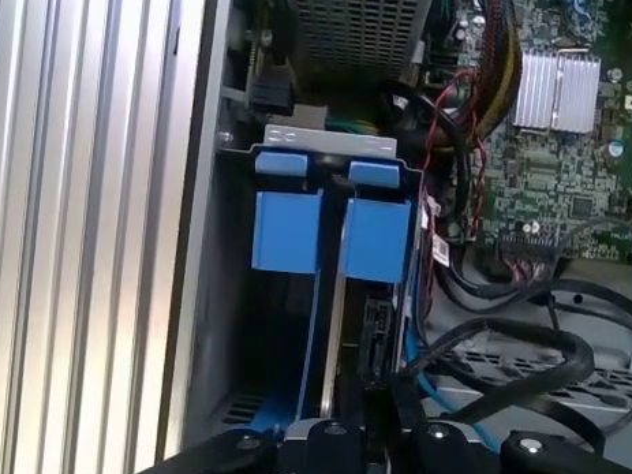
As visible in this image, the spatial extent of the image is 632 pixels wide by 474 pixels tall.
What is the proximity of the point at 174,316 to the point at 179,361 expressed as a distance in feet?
0.047

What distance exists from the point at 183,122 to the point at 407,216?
0.214m

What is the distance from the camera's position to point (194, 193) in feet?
0.560

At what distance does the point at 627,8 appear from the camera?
29.1cm

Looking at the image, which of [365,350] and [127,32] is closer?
[365,350]

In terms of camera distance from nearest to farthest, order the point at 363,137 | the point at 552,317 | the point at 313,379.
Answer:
1. the point at 363,137
2. the point at 313,379
3. the point at 552,317

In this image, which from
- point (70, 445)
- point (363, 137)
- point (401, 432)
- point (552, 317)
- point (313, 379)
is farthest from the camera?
point (70, 445)

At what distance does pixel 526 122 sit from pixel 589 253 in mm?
84

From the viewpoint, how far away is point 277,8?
0.678 ft

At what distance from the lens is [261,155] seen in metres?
0.177

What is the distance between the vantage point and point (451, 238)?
12.26 inches

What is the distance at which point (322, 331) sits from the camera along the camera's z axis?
200 mm

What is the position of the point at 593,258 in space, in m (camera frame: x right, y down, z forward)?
(0.161, 0.013, 0.308)

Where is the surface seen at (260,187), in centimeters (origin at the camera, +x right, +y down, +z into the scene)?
(-1.9, -1.7, 18.6)

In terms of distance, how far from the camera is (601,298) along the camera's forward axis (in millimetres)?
313

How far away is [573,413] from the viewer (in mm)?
201

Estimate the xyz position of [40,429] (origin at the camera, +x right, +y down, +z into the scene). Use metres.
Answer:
(-0.176, 0.123, 0.348)

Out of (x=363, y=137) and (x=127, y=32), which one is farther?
(x=127, y=32)

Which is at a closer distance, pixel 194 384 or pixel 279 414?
pixel 194 384

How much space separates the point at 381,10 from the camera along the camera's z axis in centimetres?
19.8

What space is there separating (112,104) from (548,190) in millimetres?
274

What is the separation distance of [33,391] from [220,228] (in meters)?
0.239

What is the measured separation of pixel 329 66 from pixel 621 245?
0.196 m
